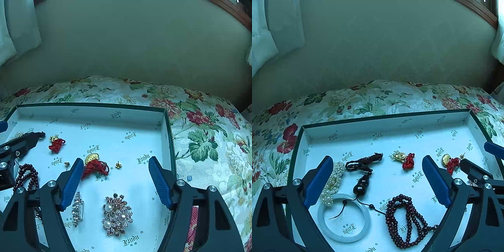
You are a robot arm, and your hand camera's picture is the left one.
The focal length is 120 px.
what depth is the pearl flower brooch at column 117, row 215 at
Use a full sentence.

From the lens, the pearl flower brooch at column 117, row 215 is about 0.096 meters away.

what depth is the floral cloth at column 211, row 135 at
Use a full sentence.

From the lens, the floral cloth at column 211, row 135 is about 0.187 meters away.

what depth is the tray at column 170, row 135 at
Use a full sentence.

From the lens, the tray at column 170, row 135 is about 0.146 meters away.

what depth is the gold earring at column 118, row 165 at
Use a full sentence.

From the lens, the gold earring at column 118, row 165 is about 0.150 meters away.

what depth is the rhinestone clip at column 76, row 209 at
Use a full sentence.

From the lens, the rhinestone clip at column 76, row 209 is about 0.101 meters away.

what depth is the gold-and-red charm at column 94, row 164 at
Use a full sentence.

From the lens, the gold-and-red charm at column 94, row 164 is about 0.139 meters away.

